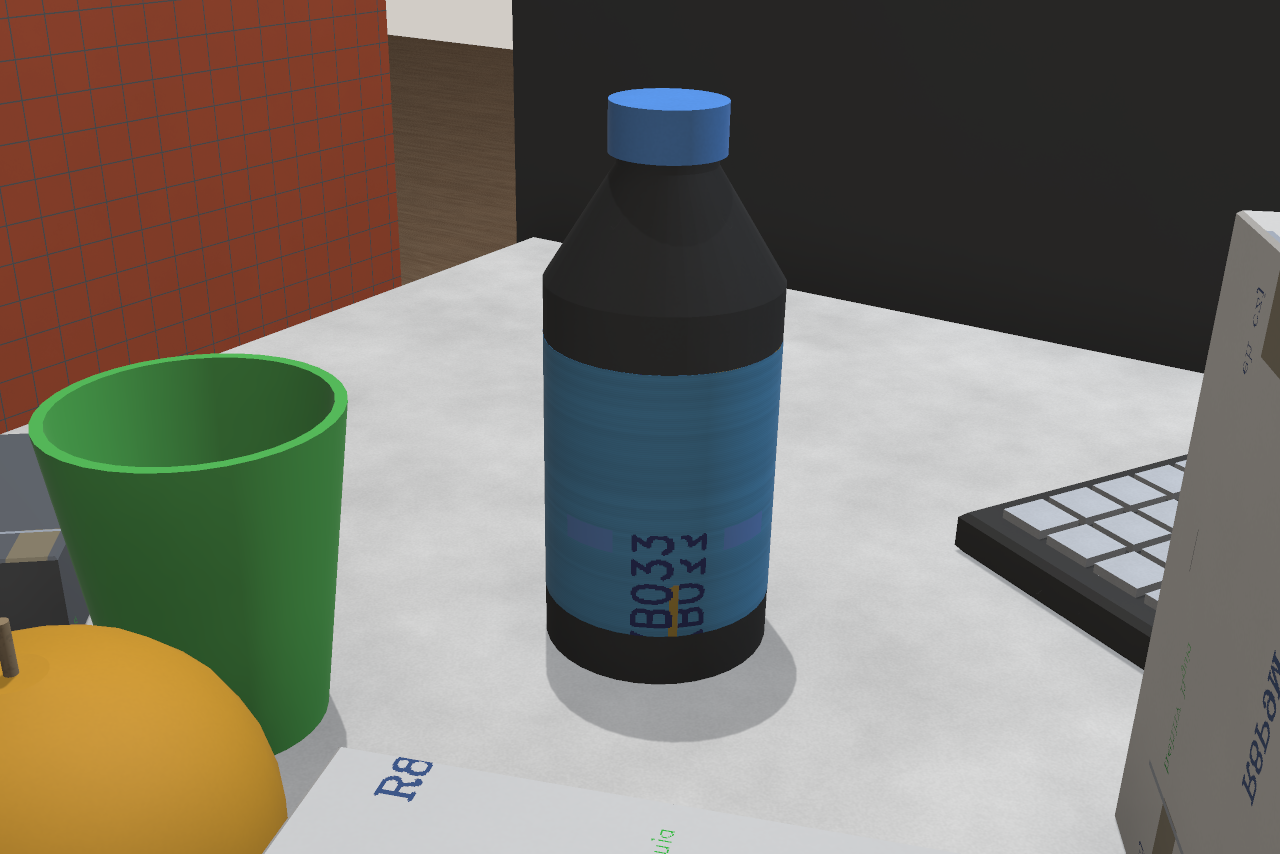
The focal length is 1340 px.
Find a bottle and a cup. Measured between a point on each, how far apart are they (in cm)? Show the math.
Bottle: pixel (661, 404), depth ~ 32.6 cm
Cup: pixel (213, 526), depth ~ 28.9 cm
Difference in the image plane ~ 10.1 cm
Depth difference = 32.6 - 28.9 = 3.7 cm
Total distance = sqrt(difference in the image plane**2 + depth difference**2) = sqrt(10.1**2 + 3.7**2) = 10.8 cm
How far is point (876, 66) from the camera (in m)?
0.611
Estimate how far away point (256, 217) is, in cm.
73.4
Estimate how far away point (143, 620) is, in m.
0.301
